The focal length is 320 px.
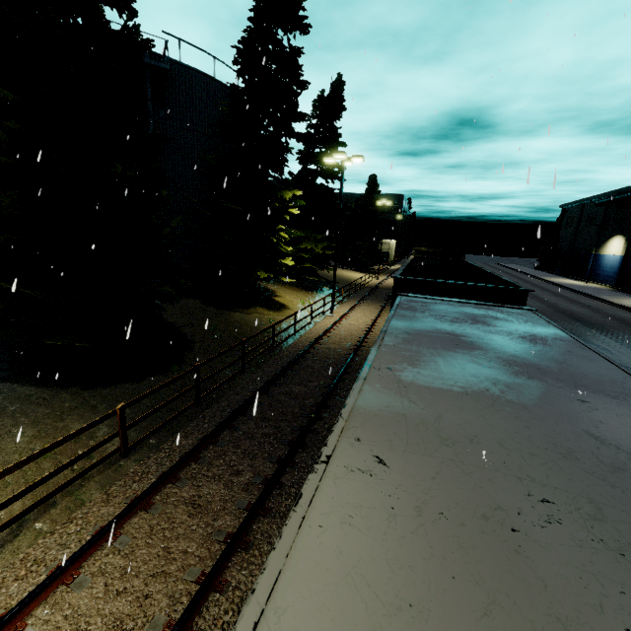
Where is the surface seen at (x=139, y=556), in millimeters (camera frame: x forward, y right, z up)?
(5102, -2846, -3898)

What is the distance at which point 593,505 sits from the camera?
1.43m

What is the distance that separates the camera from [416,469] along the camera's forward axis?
62.5 inches

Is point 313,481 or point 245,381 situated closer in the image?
point 313,481

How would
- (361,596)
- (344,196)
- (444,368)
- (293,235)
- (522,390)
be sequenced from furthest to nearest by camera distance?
(344,196) → (293,235) → (444,368) → (522,390) → (361,596)

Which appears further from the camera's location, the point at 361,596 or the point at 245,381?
the point at 245,381

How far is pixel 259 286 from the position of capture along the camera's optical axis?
2445cm

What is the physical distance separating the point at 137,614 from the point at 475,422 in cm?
540

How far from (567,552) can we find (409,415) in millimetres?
968

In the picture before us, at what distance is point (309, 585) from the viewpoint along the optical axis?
3.39ft

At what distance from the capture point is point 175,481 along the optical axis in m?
6.55

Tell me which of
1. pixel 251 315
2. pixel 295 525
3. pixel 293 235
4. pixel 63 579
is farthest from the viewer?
pixel 293 235

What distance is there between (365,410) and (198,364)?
827cm

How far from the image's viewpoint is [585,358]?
341 cm

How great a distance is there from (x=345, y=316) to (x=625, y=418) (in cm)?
1894

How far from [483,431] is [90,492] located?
7728mm

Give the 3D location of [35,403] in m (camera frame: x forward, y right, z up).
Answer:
(7.90, -7.03, -2.21)

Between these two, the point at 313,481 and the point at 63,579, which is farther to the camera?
the point at 63,579

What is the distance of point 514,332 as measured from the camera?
14.0 ft

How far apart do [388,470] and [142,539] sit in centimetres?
589

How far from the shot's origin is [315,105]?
25500 mm

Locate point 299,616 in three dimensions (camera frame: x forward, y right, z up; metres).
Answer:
(0.95, -0.05, -0.90)

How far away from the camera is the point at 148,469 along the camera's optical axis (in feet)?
22.9
